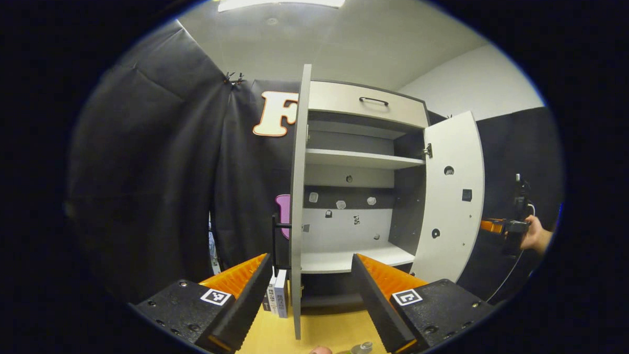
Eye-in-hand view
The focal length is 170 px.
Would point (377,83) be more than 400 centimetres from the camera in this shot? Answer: nope
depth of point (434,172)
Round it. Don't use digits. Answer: forty-seven centimetres
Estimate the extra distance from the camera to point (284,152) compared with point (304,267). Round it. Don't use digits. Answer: thirty-three centimetres
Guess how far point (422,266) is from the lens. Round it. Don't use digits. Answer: forty-three centimetres
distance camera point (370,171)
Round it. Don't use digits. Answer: seventy-six centimetres
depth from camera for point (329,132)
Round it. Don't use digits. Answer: seventy-six centimetres
